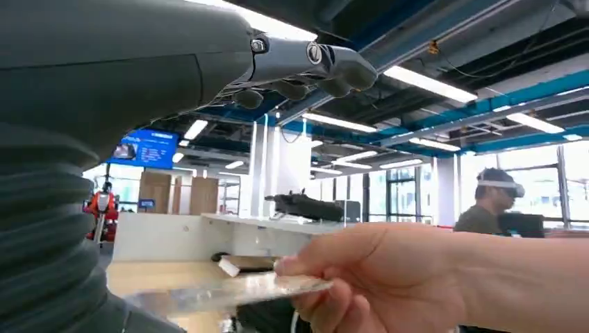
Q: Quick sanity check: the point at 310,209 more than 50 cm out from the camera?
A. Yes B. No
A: A
